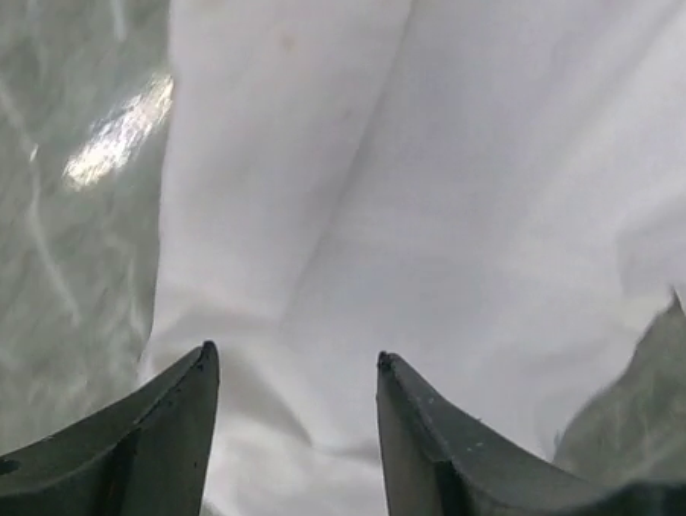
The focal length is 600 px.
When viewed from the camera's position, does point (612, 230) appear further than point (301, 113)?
Yes

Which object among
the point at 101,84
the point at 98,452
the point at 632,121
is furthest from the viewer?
the point at 632,121

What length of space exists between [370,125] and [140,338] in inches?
4.67

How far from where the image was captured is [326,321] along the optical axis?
0.762 ft

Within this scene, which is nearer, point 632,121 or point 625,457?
point 632,121

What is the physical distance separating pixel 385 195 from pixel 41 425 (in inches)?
6.59

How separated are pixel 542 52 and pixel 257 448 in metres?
0.187

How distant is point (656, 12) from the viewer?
8.20 inches

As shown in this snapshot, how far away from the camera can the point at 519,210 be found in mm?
225

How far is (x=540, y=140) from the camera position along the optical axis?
218mm

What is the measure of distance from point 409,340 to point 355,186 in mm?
66

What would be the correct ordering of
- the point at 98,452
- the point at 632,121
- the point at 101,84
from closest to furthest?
the point at 98,452
the point at 101,84
the point at 632,121

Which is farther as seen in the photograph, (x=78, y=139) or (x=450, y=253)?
(x=450, y=253)

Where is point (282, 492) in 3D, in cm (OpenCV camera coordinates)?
(-2.7, 10.3, 25.6)

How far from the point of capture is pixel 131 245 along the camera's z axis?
0.709 ft

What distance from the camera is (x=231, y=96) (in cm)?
20.3

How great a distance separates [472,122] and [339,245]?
2.52 inches

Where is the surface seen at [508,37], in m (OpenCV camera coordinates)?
(0.056, -0.074, 0.206)

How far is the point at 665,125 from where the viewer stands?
0.724 ft

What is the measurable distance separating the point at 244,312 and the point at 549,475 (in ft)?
0.543

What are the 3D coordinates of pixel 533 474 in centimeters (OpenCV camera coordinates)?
(2.4, 2.8, 7.5)

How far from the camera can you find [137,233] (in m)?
0.215

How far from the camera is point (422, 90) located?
0.685 feet
